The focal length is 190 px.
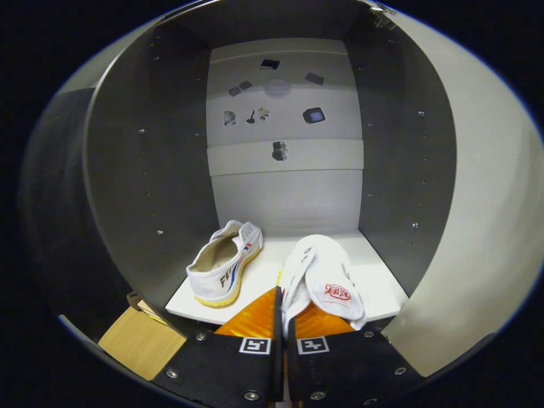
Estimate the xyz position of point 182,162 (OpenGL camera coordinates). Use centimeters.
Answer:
(-15.8, 8.4, -29.3)

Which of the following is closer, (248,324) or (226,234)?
(248,324)

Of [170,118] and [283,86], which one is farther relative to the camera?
[283,86]

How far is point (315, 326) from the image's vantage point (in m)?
0.08

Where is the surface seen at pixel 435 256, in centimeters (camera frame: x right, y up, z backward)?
(14.7, -5.3, -11.2)

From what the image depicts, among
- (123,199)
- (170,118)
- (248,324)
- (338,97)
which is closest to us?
(248,324)

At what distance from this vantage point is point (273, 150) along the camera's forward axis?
0.38 metres

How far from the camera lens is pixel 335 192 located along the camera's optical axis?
39.1 cm

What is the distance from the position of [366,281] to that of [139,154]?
377 mm

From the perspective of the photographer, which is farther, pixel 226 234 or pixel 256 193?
pixel 256 193

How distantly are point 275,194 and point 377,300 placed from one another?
30.8 centimetres

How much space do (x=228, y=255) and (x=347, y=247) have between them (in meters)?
0.22

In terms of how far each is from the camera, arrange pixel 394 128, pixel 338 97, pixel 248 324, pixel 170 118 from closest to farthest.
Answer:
1. pixel 248 324
2. pixel 394 128
3. pixel 170 118
4. pixel 338 97

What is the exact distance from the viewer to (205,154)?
1.245 ft

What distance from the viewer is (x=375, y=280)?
224mm

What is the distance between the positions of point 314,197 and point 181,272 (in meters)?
0.32

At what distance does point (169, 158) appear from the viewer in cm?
25.7

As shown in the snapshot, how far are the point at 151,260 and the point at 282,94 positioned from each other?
0.43 metres

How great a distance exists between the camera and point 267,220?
43.1cm

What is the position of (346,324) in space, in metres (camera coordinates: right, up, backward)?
(0.039, -0.074, -0.073)

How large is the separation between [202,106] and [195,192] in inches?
8.74

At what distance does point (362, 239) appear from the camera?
0.35 m

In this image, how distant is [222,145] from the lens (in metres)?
0.38
